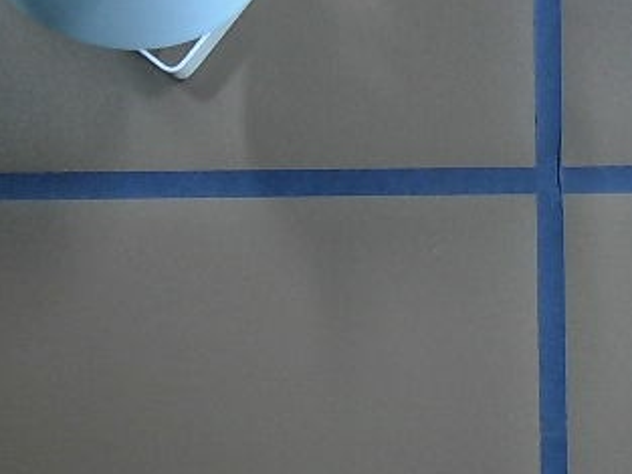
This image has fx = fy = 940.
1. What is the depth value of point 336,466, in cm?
Depth: 34.3 cm.
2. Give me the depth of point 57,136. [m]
The camera is 0.355 m from point 57,136.
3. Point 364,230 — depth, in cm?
It's about 34.4 cm away.
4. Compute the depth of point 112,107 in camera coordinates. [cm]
I'd estimate 35.3 cm.
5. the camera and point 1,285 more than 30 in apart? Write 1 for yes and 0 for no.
0
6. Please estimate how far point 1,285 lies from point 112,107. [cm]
I get 7.5 cm.
